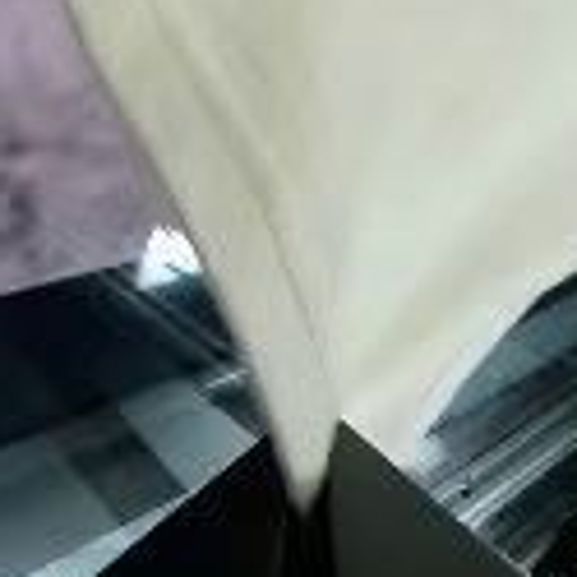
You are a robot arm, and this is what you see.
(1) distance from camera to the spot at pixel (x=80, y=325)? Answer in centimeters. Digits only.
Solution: 25.7
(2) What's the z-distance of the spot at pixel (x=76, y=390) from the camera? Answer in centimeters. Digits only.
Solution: 26.5
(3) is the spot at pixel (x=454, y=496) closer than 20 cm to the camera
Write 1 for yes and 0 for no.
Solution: 0
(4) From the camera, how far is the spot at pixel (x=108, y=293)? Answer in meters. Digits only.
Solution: 0.258
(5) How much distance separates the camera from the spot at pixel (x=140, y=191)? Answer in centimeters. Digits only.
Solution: 24.7
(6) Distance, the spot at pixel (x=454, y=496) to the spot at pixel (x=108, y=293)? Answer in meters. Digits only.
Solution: 0.281
